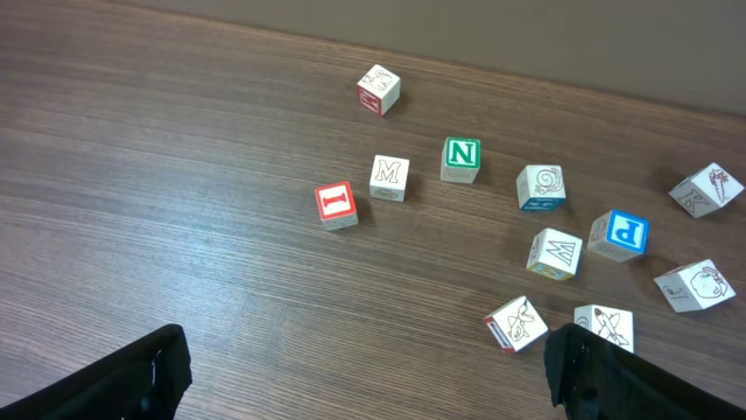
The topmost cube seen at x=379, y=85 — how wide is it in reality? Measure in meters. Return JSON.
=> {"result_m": 0.042}
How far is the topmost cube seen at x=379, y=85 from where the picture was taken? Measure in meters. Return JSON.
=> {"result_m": 0.360}
